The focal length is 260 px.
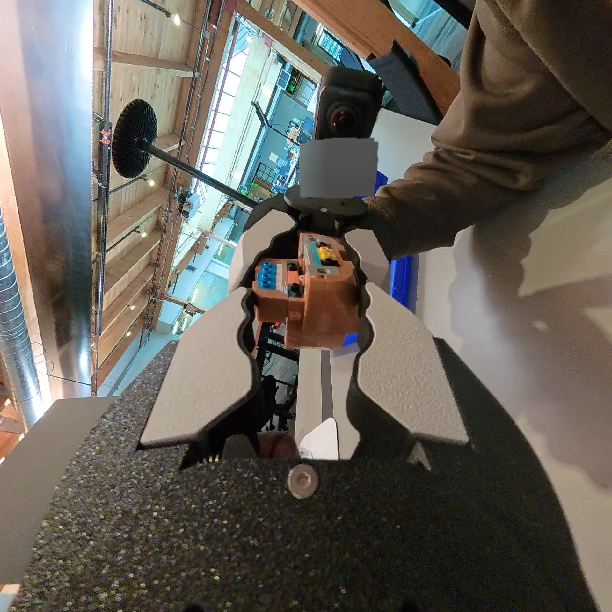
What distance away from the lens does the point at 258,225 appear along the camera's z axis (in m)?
0.188

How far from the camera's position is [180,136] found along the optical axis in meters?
4.992

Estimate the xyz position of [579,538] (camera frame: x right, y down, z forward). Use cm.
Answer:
(21.3, 18.1, 20.0)

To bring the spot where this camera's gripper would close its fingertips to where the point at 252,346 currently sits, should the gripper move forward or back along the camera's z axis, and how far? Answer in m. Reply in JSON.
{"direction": "back", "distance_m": 0.036}

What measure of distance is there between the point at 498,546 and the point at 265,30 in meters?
6.558

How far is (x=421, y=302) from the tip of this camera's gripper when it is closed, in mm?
383

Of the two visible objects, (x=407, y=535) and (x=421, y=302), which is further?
(x=421, y=302)

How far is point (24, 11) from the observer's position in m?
1.403

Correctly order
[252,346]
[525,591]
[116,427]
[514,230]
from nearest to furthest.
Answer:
[525,591] < [116,427] < [252,346] < [514,230]

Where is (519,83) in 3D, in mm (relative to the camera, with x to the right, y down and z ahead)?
(202, -211, 244)

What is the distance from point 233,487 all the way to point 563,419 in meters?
0.320

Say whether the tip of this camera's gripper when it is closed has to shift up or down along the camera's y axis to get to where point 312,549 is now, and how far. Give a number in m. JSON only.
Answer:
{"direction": "down", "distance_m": 0.049}

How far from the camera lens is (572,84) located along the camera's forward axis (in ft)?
0.723

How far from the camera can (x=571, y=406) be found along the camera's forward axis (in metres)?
0.234

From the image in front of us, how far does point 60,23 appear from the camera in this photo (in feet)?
4.710

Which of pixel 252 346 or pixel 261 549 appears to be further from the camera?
pixel 252 346

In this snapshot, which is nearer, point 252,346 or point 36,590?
point 36,590

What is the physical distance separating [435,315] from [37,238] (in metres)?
3.233

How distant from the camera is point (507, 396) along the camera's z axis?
0.283 meters

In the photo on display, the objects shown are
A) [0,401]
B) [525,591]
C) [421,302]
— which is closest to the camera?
[525,591]

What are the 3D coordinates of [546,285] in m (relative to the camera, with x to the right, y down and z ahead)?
(0.274, -0.024, 0.292)

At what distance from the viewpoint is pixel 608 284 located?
0.244 meters

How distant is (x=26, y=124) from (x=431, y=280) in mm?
2718

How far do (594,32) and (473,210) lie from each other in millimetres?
160

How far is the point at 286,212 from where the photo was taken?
207 millimetres

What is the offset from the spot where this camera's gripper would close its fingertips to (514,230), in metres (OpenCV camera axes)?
(0.288, -0.094, 0.209)

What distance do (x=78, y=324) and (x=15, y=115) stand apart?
84.44 inches
